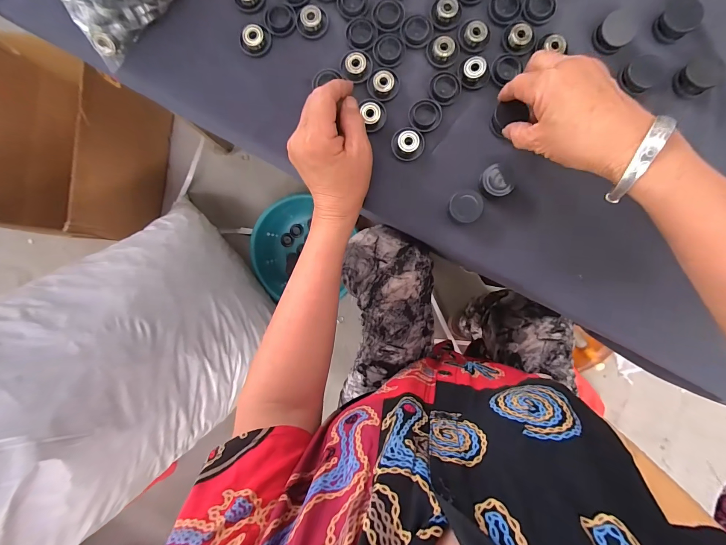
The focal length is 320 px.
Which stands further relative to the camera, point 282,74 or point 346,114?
point 282,74

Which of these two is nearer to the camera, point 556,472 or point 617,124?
point 556,472

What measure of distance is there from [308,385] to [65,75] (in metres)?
1.04

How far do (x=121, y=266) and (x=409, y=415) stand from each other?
541 mm

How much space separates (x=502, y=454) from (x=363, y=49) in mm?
392

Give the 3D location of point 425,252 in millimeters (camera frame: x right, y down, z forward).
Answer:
(74, -24, 387)

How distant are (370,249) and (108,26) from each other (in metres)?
0.36

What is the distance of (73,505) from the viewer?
1.343ft

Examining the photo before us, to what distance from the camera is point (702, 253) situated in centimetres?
23.3

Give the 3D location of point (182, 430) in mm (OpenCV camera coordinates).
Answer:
(-292, 255, 522)

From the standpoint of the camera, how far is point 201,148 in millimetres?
831

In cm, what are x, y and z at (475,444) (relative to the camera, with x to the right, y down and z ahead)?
(8.7, 13.3, 25.1)

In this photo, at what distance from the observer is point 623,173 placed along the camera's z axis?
0.24 meters

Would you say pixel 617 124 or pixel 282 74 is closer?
pixel 617 124

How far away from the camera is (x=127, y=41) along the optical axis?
346mm

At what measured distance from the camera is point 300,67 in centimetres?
34.5

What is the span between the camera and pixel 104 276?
52.0 cm

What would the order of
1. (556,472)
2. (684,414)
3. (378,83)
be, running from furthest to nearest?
(684,414) > (378,83) > (556,472)

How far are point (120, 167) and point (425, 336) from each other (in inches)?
29.98

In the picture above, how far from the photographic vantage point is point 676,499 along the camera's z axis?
0.19m

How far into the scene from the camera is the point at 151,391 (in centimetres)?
46.9

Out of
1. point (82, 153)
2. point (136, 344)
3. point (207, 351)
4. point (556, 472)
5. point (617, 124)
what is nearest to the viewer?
point (556, 472)

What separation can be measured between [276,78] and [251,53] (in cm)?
3.6
